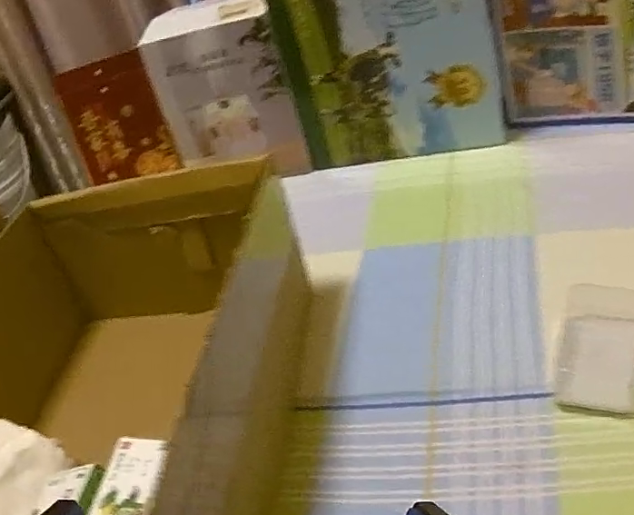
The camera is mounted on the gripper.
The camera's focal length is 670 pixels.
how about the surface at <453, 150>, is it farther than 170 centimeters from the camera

No.

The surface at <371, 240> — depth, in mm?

Approximately 594 millimeters.

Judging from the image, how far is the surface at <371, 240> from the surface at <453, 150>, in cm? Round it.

Approximately 16 centimeters.

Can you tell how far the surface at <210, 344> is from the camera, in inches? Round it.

Approximately 12 inches.

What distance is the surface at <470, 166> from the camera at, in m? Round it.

Approximately 0.66 meters.

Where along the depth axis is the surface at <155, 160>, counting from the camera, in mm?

Approximately 736 millimeters.

